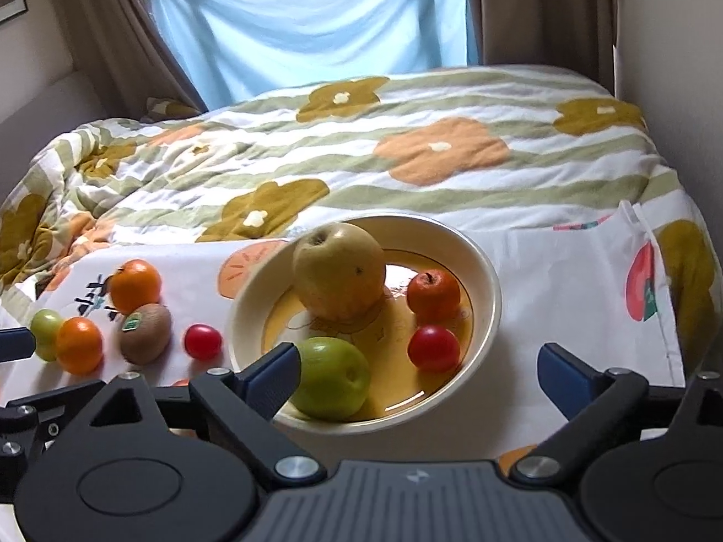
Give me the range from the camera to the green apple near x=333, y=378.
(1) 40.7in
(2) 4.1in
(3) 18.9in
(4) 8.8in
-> (4)
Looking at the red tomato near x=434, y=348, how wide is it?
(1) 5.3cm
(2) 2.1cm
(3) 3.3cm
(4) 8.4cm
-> (3)
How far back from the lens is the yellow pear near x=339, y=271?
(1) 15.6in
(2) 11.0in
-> (2)
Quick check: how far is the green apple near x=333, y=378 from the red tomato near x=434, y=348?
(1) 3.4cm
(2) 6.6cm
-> (2)
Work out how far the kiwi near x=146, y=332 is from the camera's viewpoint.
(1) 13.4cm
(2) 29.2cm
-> (2)
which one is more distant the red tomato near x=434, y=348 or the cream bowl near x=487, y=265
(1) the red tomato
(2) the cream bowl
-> (2)
